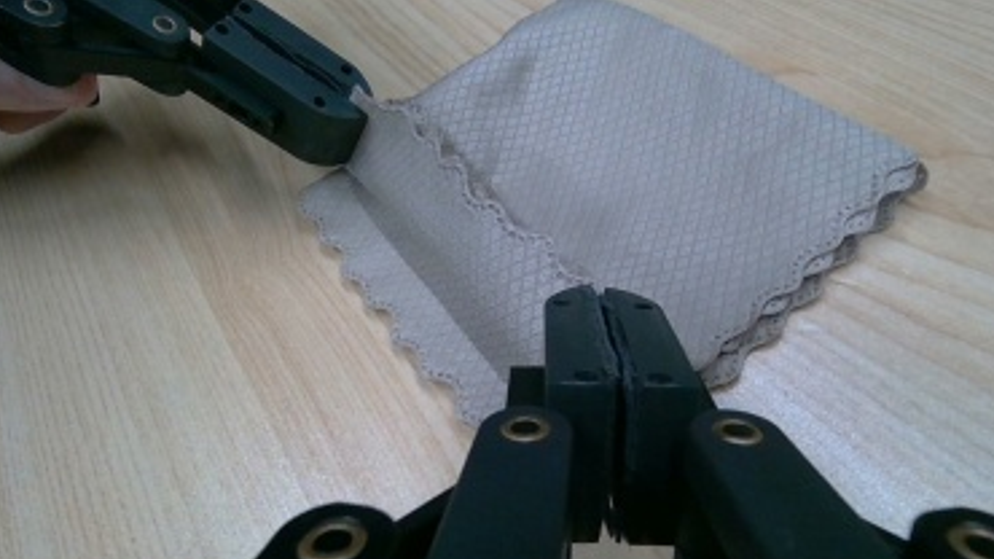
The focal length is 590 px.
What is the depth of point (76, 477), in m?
0.141
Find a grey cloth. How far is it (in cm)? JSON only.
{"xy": [603, 162], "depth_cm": 15.2}
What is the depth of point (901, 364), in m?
0.119
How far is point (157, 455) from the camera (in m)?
0.140
